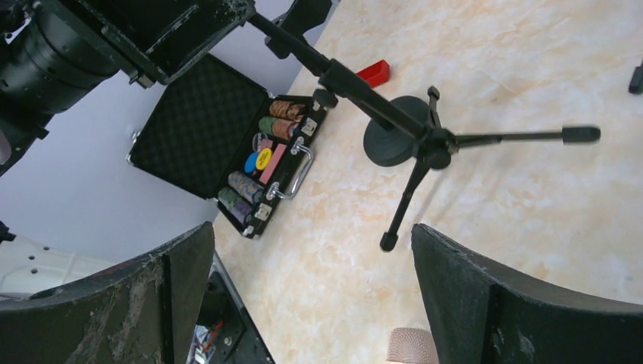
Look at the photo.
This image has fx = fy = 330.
please estimate depth for the tripod at (424, 148)
Answer in metres. 0.304 m
Depth reading at the small red block at (374, 73)? Answer in metres. 0.551 m
Seen from the camera, which is farther off, point (39, 158) or point (103, 252)? Point (103, 252)
